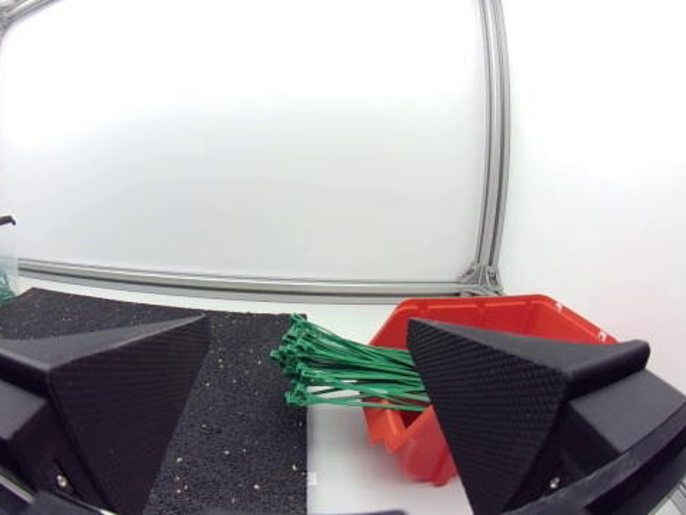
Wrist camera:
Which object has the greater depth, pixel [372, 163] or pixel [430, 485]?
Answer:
Pixel [372, 163].
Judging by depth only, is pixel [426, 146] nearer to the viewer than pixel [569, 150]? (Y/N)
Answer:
N.
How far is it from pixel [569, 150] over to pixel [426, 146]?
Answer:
28.6cm.
